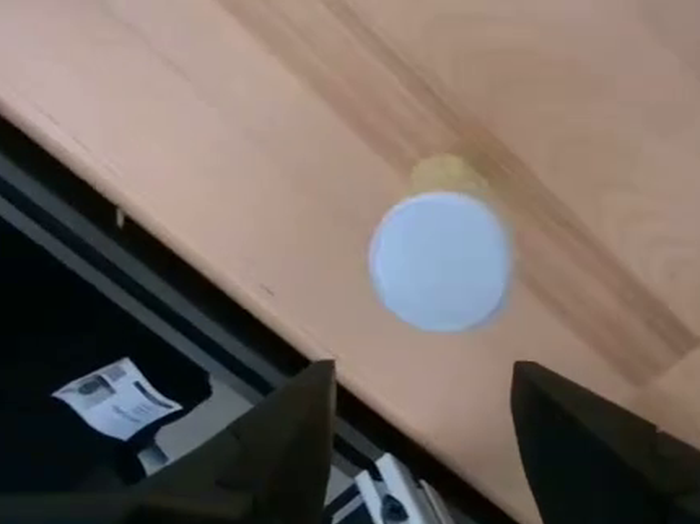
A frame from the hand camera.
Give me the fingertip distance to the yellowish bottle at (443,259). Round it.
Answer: roughly 3 centimeters
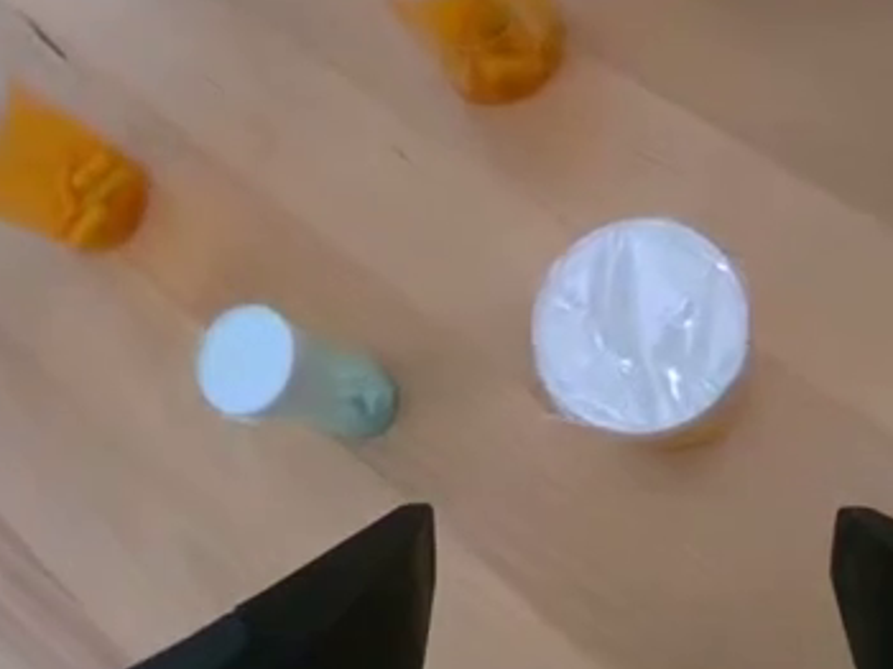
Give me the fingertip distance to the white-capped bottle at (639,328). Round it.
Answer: roughly 7 centimeters
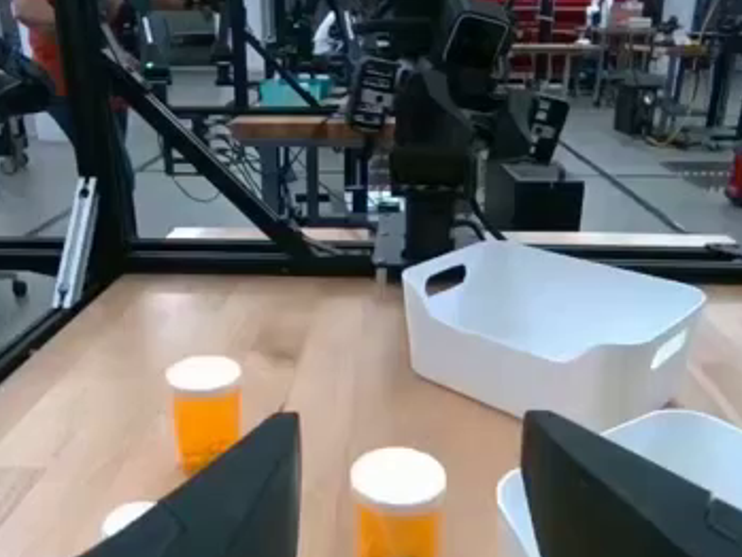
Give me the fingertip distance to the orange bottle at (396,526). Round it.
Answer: roughly 22 centimeters
